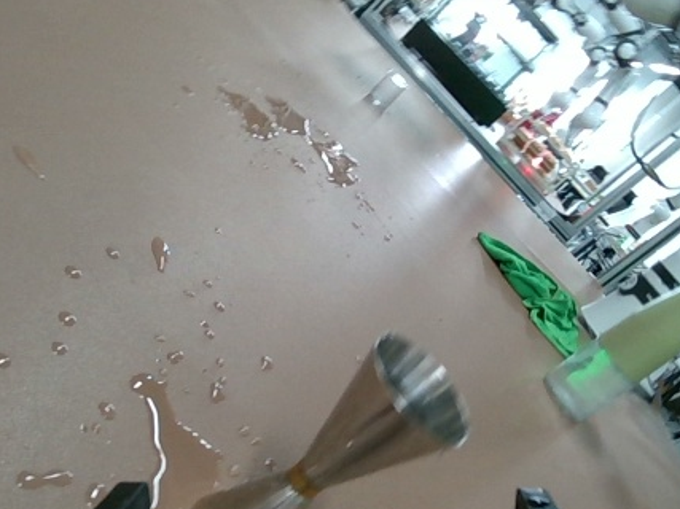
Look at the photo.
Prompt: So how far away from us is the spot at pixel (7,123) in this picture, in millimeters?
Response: 349 mm

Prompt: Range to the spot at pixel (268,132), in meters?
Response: 0.639 m

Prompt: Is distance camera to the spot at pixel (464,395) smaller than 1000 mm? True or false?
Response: True

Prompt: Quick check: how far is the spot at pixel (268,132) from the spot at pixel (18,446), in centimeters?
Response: 45.8 cm

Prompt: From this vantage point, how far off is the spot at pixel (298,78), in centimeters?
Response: 86.9 cm

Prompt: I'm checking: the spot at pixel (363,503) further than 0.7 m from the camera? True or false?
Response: False

